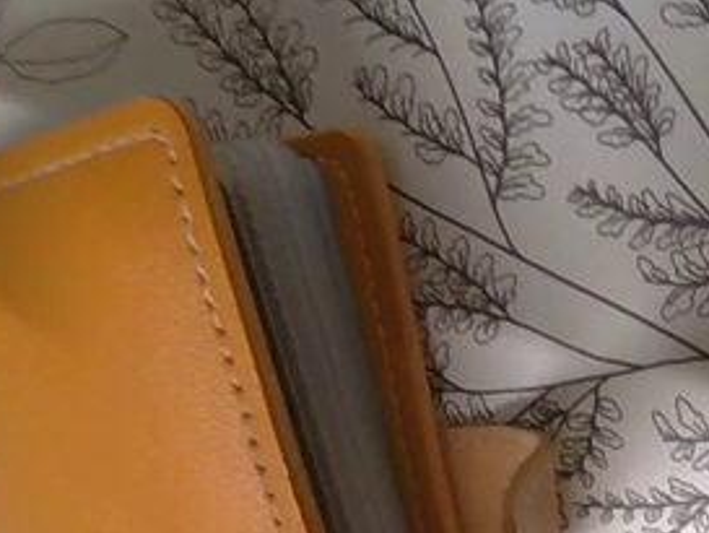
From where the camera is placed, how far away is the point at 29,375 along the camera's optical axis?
127 millimetres

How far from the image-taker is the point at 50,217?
0.12 meters

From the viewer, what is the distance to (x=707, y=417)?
0.394ft

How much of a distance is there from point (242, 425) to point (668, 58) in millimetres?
63

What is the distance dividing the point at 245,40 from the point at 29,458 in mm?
59

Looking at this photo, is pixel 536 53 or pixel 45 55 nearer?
pixel 536 53

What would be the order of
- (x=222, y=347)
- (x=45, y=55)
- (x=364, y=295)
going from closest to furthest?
1. (x=222, y=347)
2. (x=364, y=295)
3. (x=45, y=55)

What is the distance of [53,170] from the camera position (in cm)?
11.5

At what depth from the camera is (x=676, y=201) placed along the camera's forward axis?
0.12 meters

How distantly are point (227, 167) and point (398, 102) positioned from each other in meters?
0.03

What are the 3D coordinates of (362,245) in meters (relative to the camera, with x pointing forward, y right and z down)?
(0.129, 0.001, -0.002)

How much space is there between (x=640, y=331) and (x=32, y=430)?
7.5cm

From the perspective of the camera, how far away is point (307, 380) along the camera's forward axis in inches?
4.55

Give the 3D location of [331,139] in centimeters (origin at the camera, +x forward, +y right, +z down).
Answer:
(12.9, -0.2, -1.6)

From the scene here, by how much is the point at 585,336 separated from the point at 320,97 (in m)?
0.05

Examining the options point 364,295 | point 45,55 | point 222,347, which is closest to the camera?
point 222,347

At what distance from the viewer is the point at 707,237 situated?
0.380ft

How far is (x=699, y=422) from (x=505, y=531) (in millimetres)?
28

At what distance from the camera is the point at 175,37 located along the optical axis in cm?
14.2

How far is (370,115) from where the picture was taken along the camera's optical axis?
13.2cm

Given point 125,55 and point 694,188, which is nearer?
point 694,188

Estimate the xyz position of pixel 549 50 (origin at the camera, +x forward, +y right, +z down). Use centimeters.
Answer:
(12.0, 2.3, -2.6)
